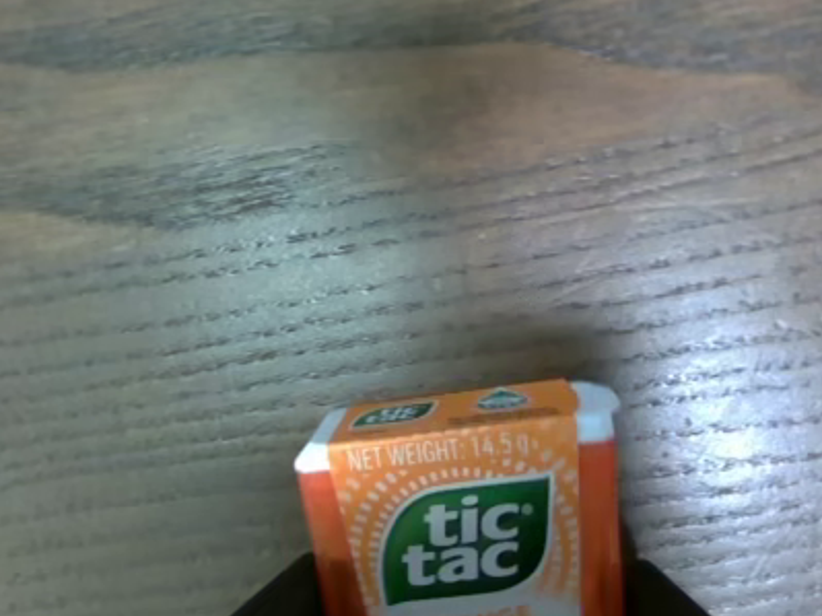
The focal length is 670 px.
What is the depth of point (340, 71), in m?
0.083
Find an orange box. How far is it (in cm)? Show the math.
Position in the image: (458, 483)
Edge pixels: (318, 561), (618, 549)
Size in the image = √((618 − 318)² + (561 − 549)²) = 300 px
Actual size ≈ 3.6 cm
Depth = focal length × actual size ÷ size in the image = 670 × 3.6 ÷ 300 = 8.0 cm
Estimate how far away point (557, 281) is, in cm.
8.7
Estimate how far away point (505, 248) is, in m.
0.087
